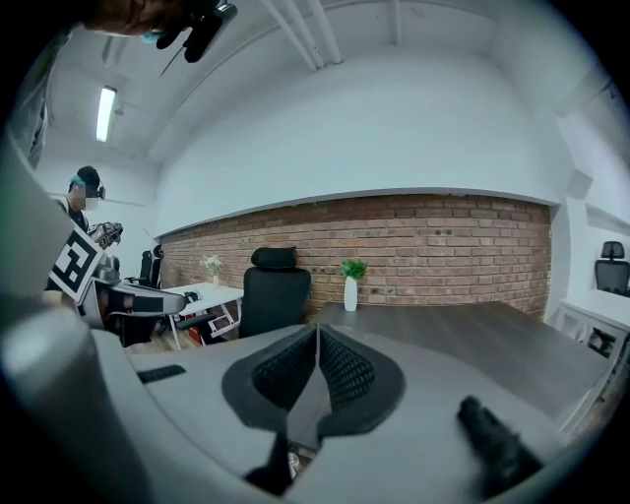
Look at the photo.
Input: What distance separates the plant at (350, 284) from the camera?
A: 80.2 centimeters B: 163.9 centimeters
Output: A
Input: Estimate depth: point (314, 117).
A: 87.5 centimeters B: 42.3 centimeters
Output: A
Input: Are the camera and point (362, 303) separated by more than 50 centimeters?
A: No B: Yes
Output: B
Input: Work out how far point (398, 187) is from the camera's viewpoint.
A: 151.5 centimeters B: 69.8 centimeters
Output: B
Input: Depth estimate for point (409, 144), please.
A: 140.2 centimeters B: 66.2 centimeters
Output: B
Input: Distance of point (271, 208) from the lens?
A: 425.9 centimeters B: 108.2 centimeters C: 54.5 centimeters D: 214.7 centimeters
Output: B
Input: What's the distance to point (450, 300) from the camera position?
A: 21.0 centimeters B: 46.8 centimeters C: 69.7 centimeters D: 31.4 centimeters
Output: C
